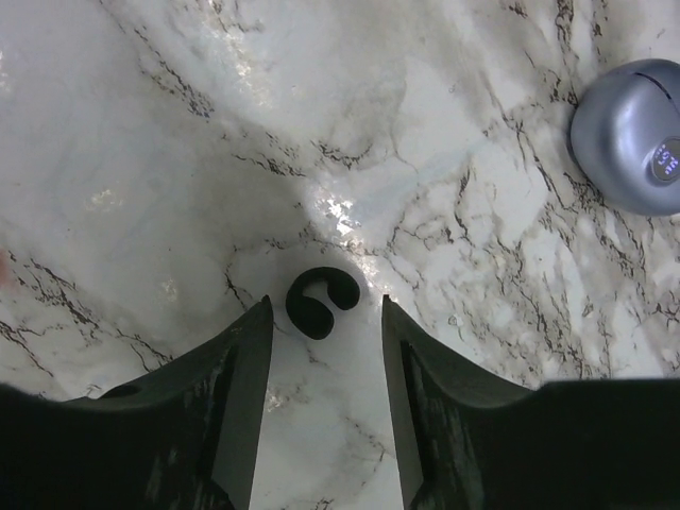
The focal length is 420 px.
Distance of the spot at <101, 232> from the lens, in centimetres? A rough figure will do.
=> 13 cm
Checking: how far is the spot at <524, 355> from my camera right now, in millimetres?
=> 190 mm
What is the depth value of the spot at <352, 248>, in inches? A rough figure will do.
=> 6 in
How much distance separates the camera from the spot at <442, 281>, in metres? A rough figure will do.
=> 0.17 m
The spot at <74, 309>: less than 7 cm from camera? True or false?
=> False
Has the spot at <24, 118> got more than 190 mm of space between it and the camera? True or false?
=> False
